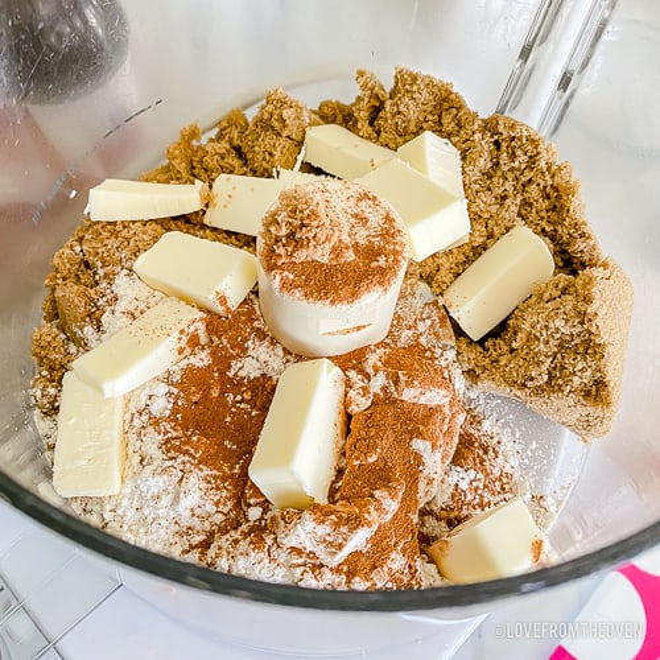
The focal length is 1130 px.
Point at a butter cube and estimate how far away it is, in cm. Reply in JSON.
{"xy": [301, 436], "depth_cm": 28.1}
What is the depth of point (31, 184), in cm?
35.4
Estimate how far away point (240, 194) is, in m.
0.34
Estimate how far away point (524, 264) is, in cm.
32.5
